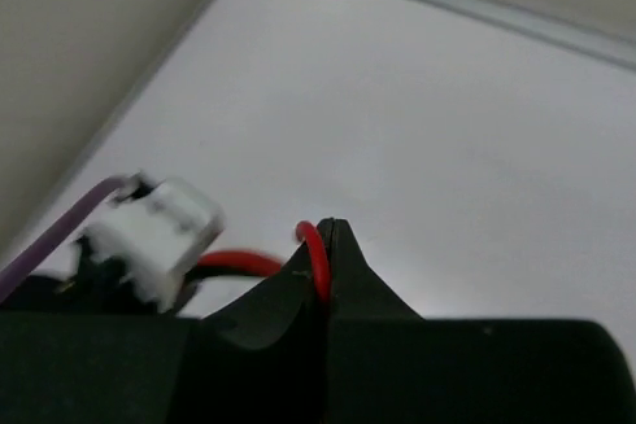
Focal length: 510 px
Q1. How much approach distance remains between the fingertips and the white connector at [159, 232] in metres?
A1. approximately 0.070m

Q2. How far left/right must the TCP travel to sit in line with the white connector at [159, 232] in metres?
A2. left: 0.103m

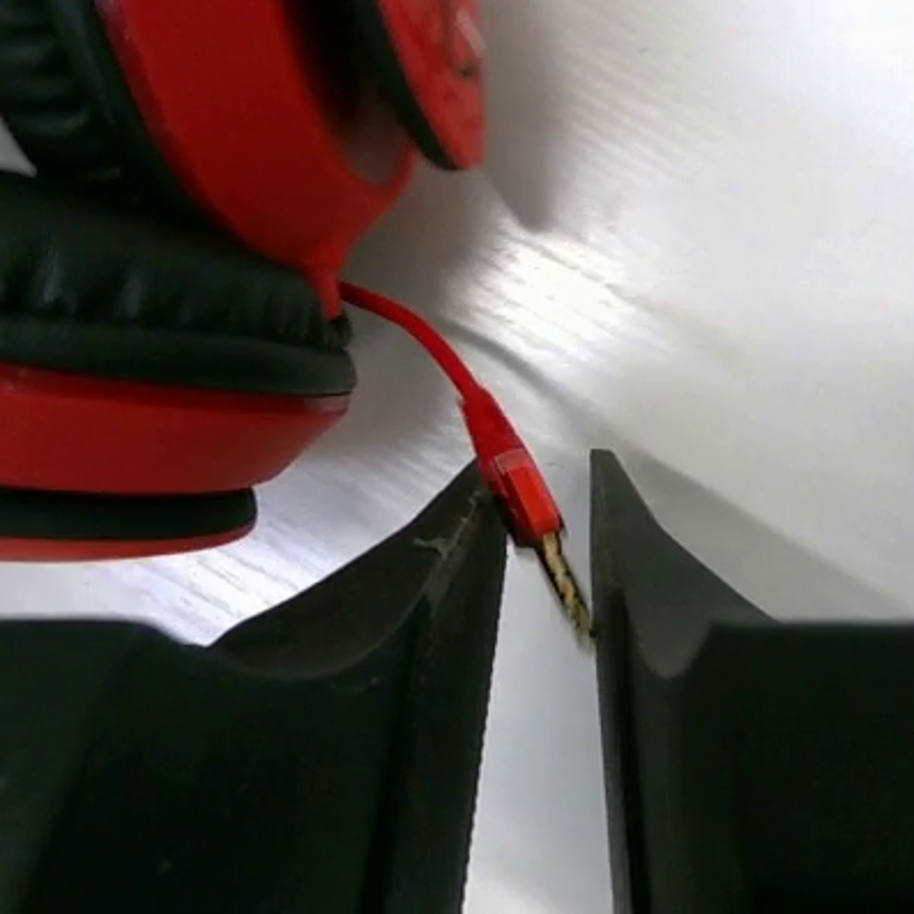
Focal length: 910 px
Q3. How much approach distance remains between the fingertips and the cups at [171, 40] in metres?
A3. approximately 0.009m

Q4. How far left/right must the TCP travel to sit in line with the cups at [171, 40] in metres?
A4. left: 0.040m

